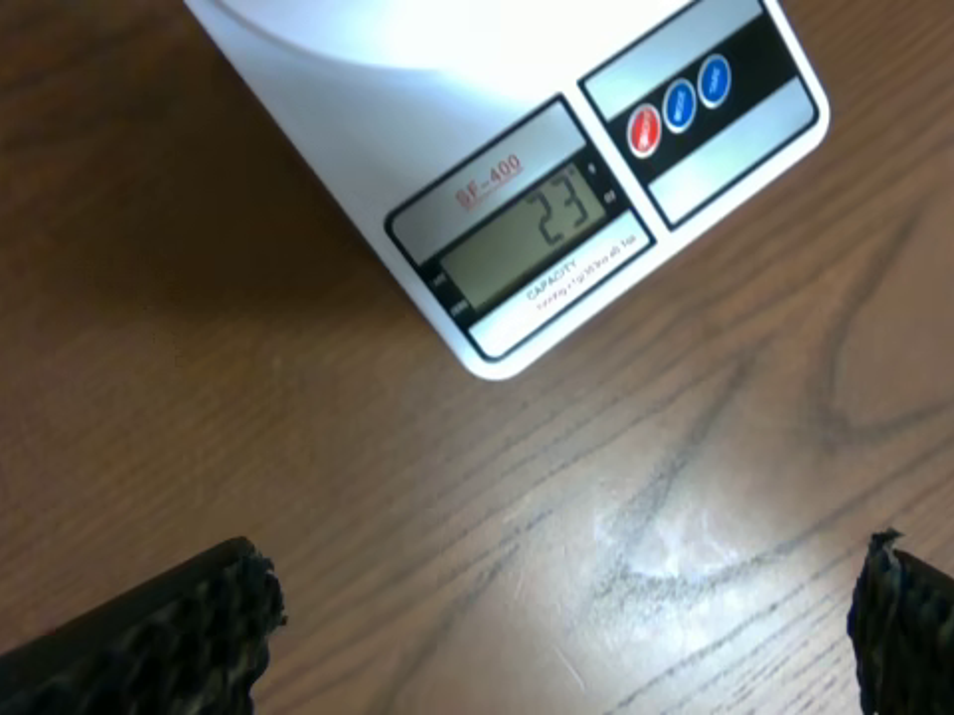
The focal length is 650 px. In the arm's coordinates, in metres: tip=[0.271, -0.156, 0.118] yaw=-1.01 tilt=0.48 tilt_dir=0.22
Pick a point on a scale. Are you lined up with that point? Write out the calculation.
Scale: pixel (535, 138)
Going straight down, the gripper lands at: (502, 453)
Error right in the picture: about 0.006 m
Error up in the picture: about 0.099 m
Picture right, in the arm's axes = (cos(yaw), sin(yaw)) = (cos(-1.01), sin(-1.01)) = (0.532, -0.847)
Picture up, in the arm's axes = (-sin(yaw), cos(yaw)) = (0.847, 0.532)
Move = error right * picture right + error up * picture up = 0.006 * (0.532, -0.847) + 0.099 * (0.847, 0.532) = (0.087, 0.048) m
New position = tip + move = (0.271, -0.156) + (0.087, 0.048) = (0.358, -0.108) m
Length of the move = sqrt(0.087^2 + 0.048^2) = 0.099 m
Lined up (within 0.02 m)? 0.099 >= 0.02, so no
